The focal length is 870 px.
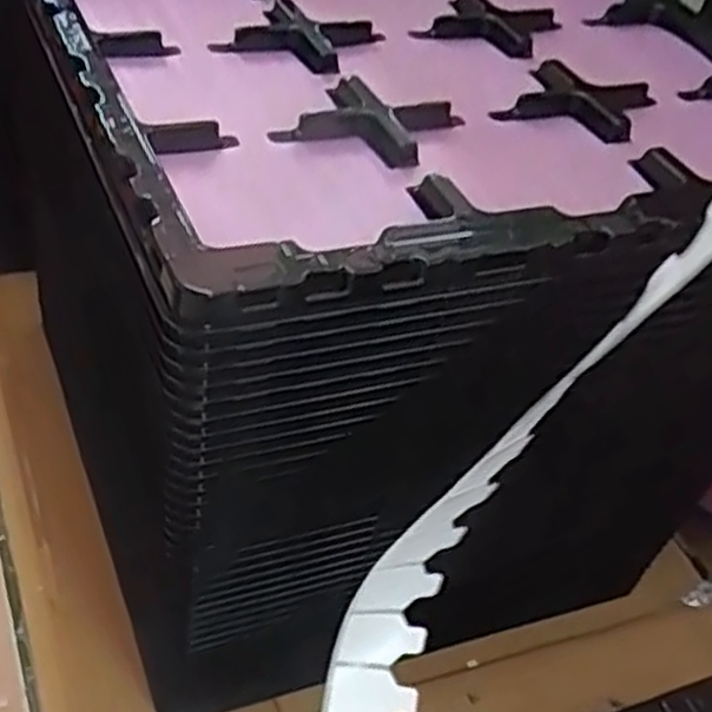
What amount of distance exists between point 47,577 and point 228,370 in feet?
1.02

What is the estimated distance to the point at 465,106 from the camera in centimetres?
40.7

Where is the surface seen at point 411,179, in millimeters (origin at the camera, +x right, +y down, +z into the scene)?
(21, -68, 361)

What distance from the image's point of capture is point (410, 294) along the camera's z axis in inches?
12.19

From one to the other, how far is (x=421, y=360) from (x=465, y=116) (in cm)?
12.9

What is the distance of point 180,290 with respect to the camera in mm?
279

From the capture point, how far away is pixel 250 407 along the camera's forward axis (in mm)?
311

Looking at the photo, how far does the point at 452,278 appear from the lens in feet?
1.03

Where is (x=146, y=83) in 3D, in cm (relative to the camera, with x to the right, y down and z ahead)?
(-9.3, -11.8, 39.4)

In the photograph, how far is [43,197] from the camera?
2.702 ft

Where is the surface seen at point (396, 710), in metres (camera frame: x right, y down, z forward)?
(0.013, 0.115, 0.273)

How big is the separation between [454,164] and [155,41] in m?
0.15

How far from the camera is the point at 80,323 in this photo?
0.94 meters

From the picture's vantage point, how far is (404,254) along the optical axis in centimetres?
30.3

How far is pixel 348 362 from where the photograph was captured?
31.8cm

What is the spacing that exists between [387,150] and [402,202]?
27 mm

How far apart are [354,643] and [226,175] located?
7.53 inches

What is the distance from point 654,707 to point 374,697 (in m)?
0.23
